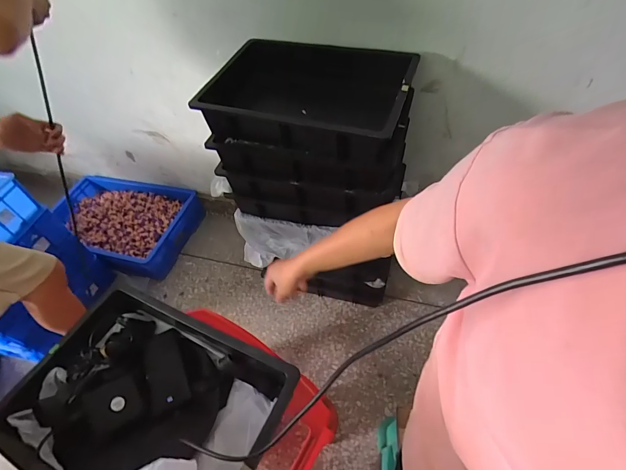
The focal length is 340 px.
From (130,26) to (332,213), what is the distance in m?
0.856

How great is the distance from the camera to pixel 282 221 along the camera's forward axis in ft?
3.077

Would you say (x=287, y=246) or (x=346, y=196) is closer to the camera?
(x=346, y=196)

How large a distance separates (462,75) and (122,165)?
1353mm

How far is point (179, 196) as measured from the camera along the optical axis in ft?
4.912

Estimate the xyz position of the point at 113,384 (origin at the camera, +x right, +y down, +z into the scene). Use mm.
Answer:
(-342, 256, 589)

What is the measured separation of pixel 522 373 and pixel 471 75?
32.82 inches

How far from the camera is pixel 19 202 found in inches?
40.58

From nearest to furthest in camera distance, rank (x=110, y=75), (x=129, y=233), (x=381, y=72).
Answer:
(x=381, y=72) → (x=110, y=75) → (x=129, y=233)

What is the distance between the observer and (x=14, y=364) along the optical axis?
3.944ft

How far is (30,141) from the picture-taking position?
2.591 feet

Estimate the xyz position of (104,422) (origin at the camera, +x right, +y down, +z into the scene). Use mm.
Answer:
(-342, 307, 563)

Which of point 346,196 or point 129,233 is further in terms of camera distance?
point 129,233

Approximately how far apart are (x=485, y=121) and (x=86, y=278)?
56.04 inches

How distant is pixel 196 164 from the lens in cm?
133.5

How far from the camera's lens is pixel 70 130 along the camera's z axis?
4.474ft

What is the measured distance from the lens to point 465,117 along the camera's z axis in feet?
3.019

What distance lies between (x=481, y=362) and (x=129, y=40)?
129.5 centimetres

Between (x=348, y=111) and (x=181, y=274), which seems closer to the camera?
(x=348, y=111)

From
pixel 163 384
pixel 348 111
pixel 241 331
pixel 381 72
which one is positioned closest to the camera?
pixel 163 384

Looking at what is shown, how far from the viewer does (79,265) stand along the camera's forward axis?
1.246m

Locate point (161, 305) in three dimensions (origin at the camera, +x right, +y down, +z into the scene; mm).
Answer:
(-291, 135, 660)

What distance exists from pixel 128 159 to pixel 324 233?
1.025 m
